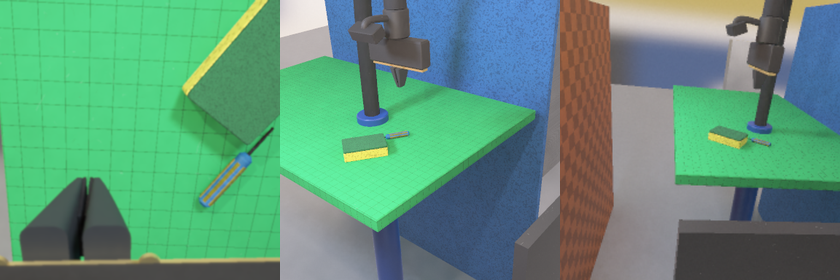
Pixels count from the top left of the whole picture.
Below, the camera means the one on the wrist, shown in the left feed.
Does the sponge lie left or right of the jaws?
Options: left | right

right

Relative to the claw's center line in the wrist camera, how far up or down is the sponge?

up by 1.6 centimeters

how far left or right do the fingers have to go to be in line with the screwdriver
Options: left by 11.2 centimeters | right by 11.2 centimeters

right by 11.2 centimeters

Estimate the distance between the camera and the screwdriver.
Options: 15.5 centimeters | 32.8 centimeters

32.8 centimeters

